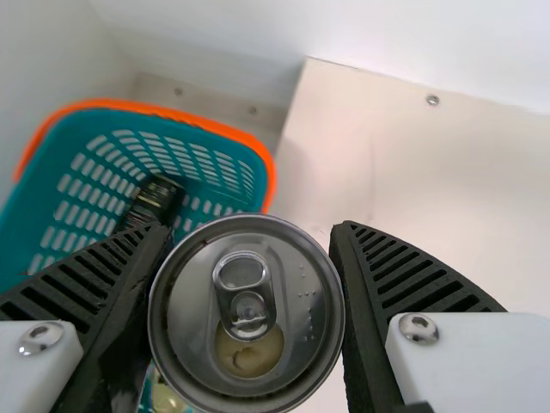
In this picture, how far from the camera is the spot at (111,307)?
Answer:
Roughly 8.1 centimeters
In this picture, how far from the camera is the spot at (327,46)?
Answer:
Roughly 41.9 centimeters
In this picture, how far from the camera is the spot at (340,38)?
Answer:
Roughly 40.0 centimeters
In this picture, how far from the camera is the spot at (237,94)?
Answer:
Roughly 58.4 centimeters
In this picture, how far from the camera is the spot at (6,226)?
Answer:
Roughly 34.4 centimeters
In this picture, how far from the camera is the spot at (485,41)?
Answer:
Roughly 34.7 centimeters
